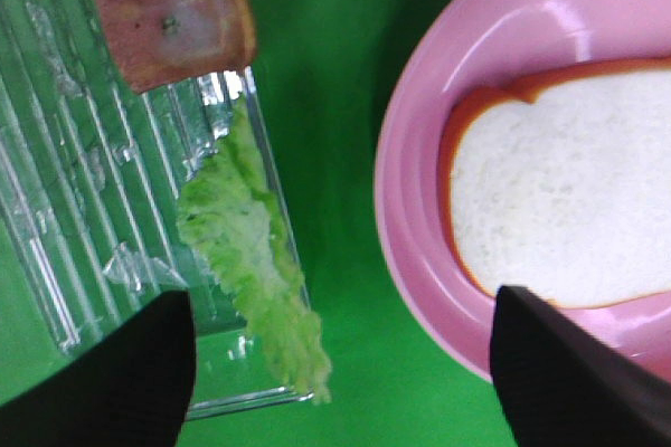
**How far must the end effector move forward until its tips are level with the plate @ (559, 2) in inches? Leave out the unit.**
4.7

**What's the left-right separation from the fingertips to the plate in inches?**
3.4 right

**What's the straight-line gap from fingertip to the lettuce in inches? Leave out the unit.**
5.0

**In the robot's wrist image, does the tool tip move up or down to aim at the plate?**
up

